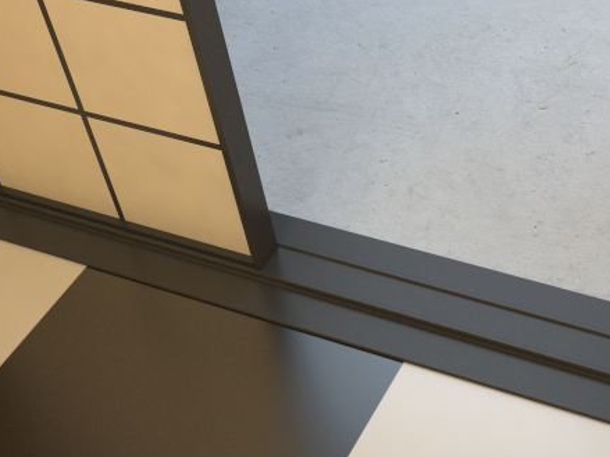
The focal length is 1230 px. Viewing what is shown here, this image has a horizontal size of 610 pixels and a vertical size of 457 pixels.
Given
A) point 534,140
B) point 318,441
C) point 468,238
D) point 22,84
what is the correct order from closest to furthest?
point 318,441 < point 22,84 < point 468,238 < point 534,140

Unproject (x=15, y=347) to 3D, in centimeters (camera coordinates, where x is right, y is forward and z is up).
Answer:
(-51, 224, -21)

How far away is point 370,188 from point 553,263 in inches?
17.6

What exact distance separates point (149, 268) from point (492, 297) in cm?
64

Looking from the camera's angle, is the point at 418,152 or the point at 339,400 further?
the point at 418,152

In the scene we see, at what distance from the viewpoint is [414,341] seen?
208cm

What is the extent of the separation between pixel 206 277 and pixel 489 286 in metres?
0.52

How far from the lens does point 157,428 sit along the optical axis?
2.05 meters

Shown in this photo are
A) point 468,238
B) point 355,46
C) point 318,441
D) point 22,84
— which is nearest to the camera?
point 318,441

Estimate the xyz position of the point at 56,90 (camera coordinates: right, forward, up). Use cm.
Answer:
(-43, 221, 24)

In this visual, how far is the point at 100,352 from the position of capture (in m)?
2.20

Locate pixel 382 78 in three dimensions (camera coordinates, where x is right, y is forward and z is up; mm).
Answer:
(182, 2850, 347)

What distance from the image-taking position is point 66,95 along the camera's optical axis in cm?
220

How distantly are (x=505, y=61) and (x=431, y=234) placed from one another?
22.8 inches

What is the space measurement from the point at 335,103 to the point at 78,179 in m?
0.69

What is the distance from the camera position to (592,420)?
1.91 meters

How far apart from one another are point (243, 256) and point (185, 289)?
0.12 metres

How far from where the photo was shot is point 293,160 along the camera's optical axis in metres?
2.69

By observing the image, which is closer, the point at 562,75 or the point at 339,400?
the point at 339,400

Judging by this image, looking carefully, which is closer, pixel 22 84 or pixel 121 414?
pixel 121 414

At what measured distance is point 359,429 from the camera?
1.98 m

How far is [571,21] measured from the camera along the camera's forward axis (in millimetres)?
2897

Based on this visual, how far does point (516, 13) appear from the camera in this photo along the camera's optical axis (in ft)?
9.70
